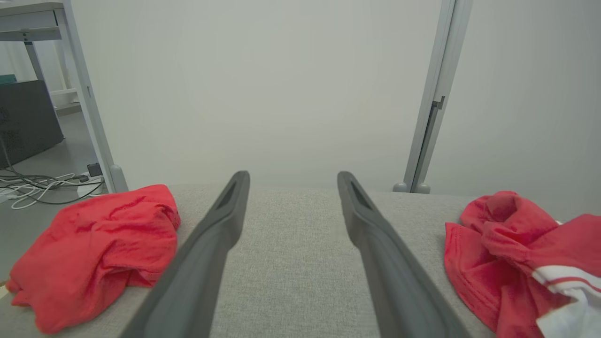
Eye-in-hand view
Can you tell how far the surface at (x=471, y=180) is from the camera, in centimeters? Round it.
Roughly 69 centimeters.
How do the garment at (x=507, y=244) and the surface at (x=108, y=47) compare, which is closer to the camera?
The nearer one is the garment at (x=507, y=244).
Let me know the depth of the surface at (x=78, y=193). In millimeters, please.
It's roughly 1028 millimeters from the lens.
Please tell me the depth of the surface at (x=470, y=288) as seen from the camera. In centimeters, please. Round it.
The camera is 21 centimeters from the surface at (x=470, y=288).
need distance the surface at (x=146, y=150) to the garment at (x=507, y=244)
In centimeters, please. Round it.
~89 centimeters
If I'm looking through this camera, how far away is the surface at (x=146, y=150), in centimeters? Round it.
Looks like 75 centimeters.
